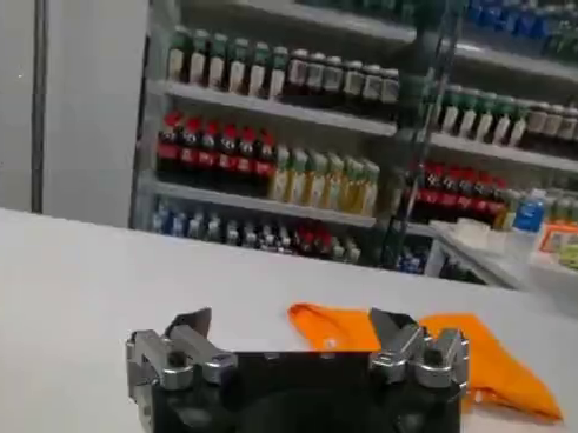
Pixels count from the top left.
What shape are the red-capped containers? They are tall, rounded bottles that narrow toward the cap.
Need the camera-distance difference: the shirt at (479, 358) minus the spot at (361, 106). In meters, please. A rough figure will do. Around -1.0 meters
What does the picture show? A gripper is over a white table with an orange cloth item on it, in front of shelves filled with bottled drinks.
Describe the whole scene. A robot gripper reaches over a white tabletop where a piece of orange fabric lies. Behind the table, white shelves hold rows of bottled drinks, including dark ones with red caps and labels. More items, including a bottle with a blue label, sit on a surface at the right.
